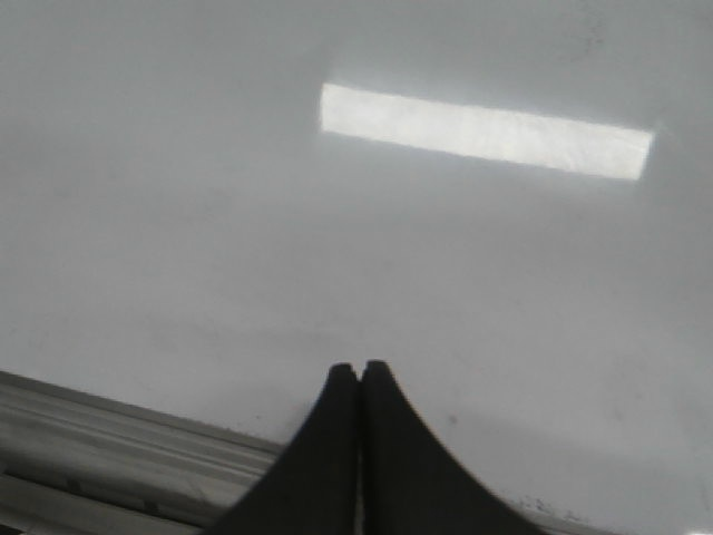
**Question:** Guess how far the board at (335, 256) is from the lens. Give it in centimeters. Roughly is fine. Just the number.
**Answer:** 18

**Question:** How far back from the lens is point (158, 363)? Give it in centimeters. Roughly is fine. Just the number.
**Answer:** 17

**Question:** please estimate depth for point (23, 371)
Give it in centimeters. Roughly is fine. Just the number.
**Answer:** 16

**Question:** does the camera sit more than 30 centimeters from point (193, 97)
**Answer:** nope

